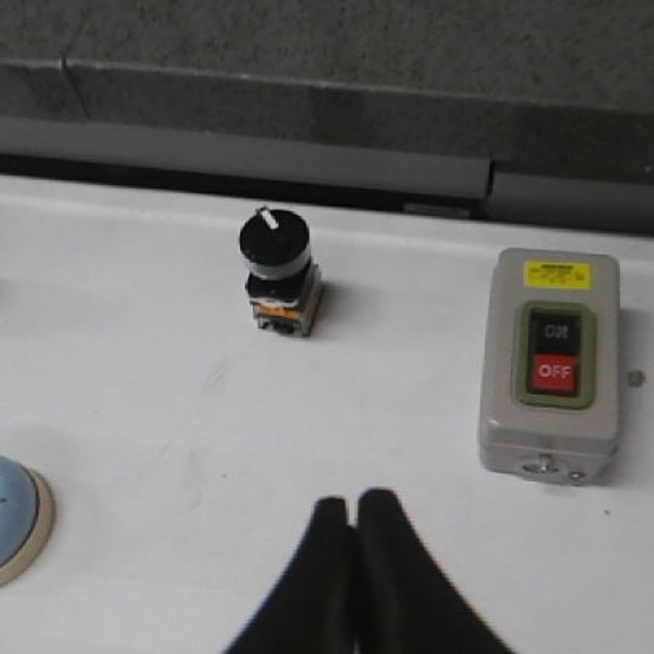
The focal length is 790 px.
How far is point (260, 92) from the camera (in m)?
0.403
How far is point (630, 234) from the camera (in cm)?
45.7
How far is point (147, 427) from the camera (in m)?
0.408
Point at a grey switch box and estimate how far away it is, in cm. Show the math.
Position in the image: (550, 393)
Edges: (486, 363), (617, 370)
Apparent span = √((617 - 486)² + (370 - 363)²) = 131 px
True span ≈ 5.7 cm
Distance = focal length × true span / apparent span = 790 × 5.7 / 131 = 34.4 cm
